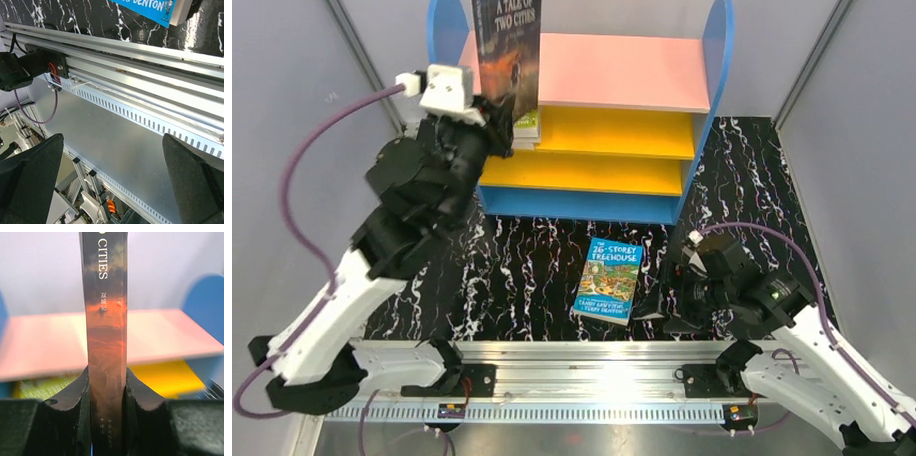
the aluminium rail at (150,51) distance from viewpoint: 0.285 m
camera-to-point (45,72) distance: 0.520 m
range the aluminium rail at (150,51) to point (180,102): 0.095 m
range to point (157,78): 0.302 m
camera depth of point (49,170): 0.118 m
depth to point (11,19): 0.555 m
